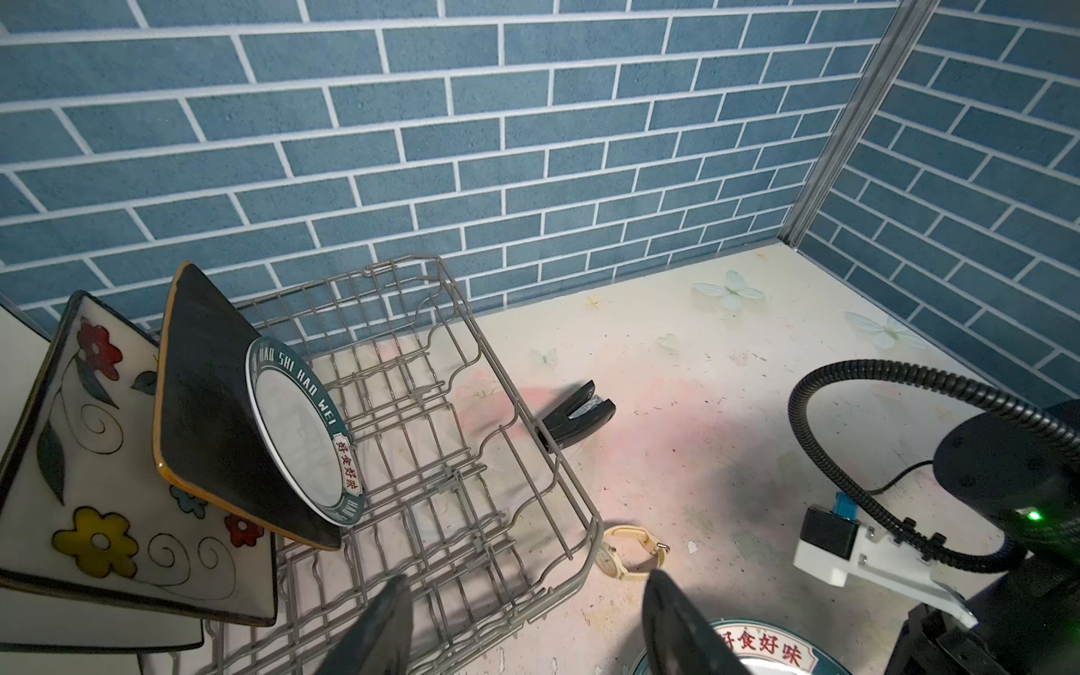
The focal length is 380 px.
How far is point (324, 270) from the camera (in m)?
0.501
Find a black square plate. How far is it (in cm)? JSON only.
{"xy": [199, 381], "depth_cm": 27.6}
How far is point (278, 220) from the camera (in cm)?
44.3
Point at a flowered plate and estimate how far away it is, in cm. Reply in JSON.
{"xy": [87, 439], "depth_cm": 24.3}
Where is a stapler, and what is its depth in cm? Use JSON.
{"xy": [576, 418], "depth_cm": 44.5}
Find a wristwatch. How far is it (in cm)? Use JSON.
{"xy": [629, 556], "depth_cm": 37.5}
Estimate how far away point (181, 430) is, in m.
0.236
